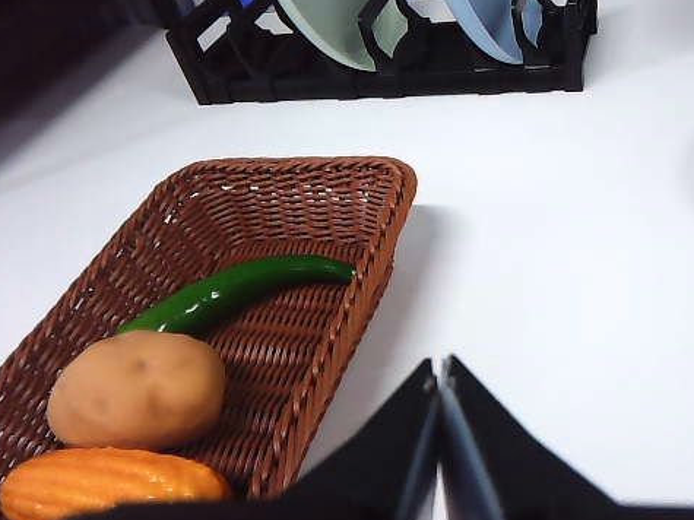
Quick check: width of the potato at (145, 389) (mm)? 83
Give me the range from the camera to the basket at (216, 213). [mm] 479
